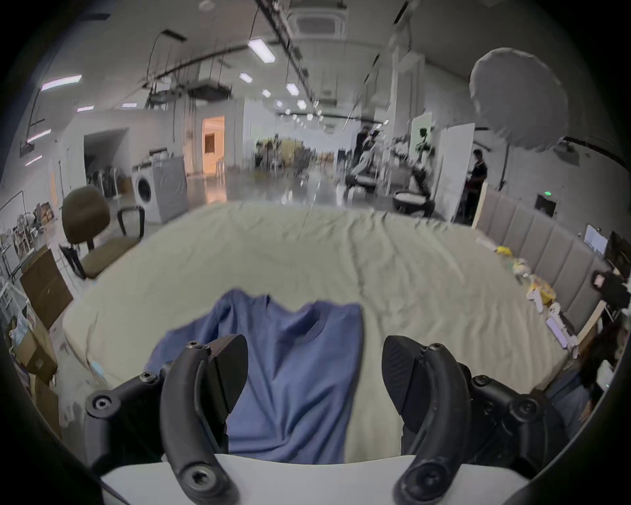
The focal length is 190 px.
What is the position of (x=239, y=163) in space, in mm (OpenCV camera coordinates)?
(-2857, -3377, 6133)

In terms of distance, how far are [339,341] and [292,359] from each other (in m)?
0.09

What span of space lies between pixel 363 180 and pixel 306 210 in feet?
10.82

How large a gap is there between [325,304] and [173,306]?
0.36 meters

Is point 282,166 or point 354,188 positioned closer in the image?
point 354,188

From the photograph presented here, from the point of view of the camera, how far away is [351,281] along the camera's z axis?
491mm

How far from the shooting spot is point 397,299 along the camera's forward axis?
439mm

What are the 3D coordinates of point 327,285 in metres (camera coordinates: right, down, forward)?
(0.031, 0.082, 0.468)

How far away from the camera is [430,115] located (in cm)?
265.9

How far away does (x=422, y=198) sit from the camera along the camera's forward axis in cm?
266.5

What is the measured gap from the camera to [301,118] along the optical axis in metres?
5.79

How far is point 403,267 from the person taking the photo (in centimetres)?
57.5

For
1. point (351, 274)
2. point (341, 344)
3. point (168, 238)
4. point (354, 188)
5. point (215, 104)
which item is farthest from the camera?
point (215, 104)

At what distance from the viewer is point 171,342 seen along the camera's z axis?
0.848ft

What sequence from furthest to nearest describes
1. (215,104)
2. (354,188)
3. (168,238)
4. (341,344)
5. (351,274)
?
(215,104)
(354,188)
(168,238)
(351,274)
(341,344)

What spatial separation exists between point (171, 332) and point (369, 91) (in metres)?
8.21

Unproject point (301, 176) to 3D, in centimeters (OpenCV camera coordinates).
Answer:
(-44.2, -235.4, 541.2)

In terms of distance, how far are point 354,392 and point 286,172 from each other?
615.0 centimetres

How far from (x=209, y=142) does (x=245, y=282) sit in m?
7.83

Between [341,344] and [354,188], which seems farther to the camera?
[354,188]

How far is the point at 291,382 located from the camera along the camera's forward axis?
247 mm

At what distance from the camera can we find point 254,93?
529.3 centimetres
